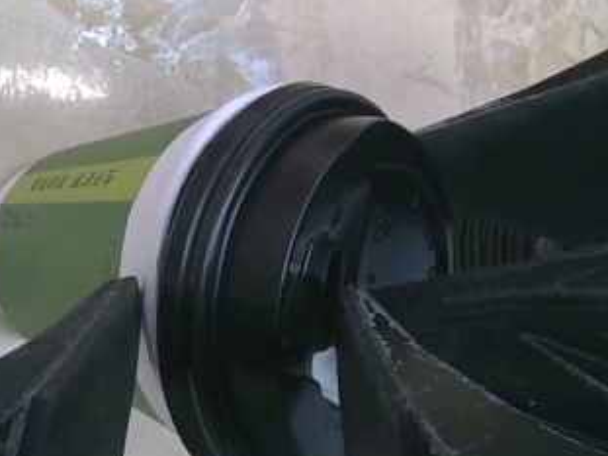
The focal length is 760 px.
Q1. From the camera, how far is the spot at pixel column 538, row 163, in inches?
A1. roughly 7.4in

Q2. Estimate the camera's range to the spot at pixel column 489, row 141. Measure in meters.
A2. roughly 0.188m

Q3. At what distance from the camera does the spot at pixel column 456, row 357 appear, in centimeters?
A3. roughly 14.7cm

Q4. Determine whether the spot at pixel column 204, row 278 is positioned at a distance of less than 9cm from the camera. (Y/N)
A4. N

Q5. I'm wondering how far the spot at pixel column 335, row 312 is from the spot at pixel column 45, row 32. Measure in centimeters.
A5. roughly 15.6cm

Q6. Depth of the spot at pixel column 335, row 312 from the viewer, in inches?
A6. roughly 5.7in

